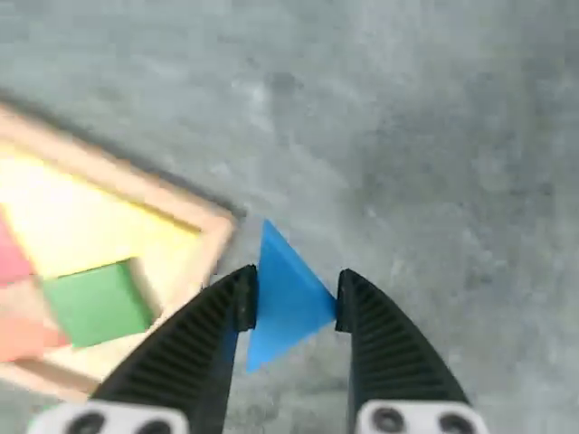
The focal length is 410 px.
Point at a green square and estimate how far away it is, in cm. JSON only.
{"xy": [99, 306], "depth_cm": 18.1}
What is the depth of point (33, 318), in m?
0.184
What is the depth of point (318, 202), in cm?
17.7
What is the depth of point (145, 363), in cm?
8.6
